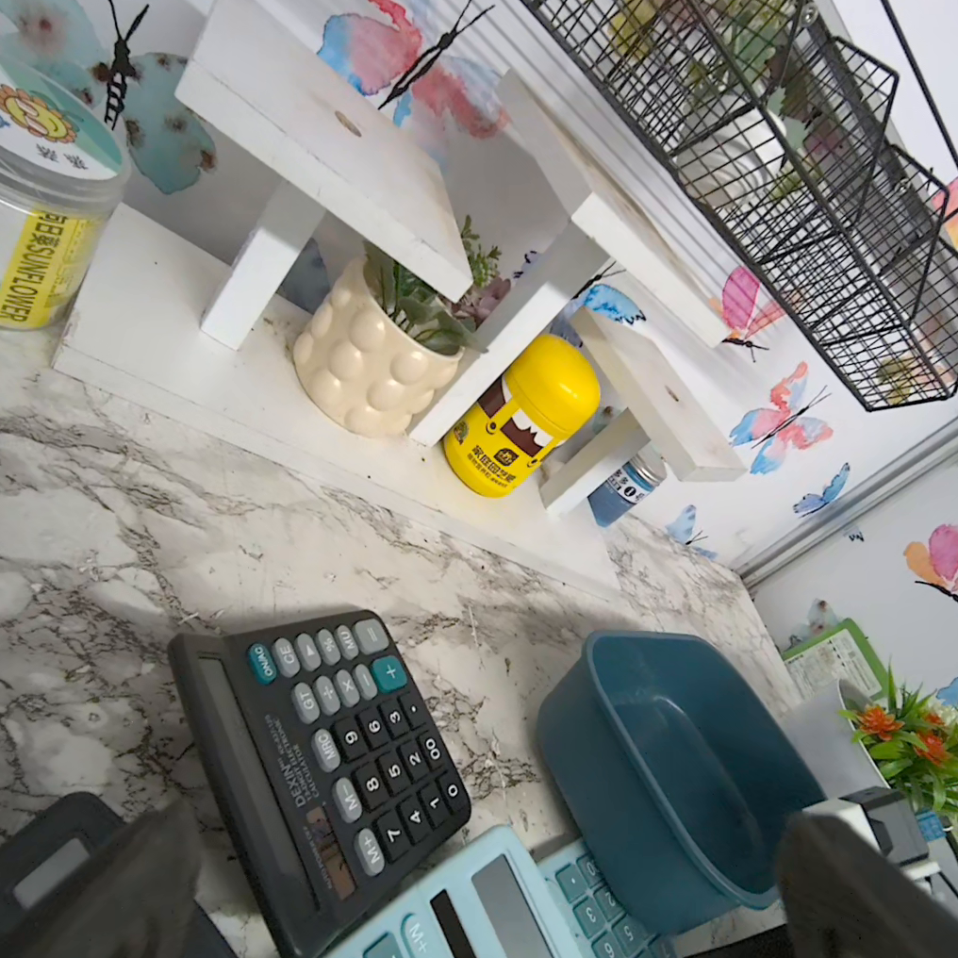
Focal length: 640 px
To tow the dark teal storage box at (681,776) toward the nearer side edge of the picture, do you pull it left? No
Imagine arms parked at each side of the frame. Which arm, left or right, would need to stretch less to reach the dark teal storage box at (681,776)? Right
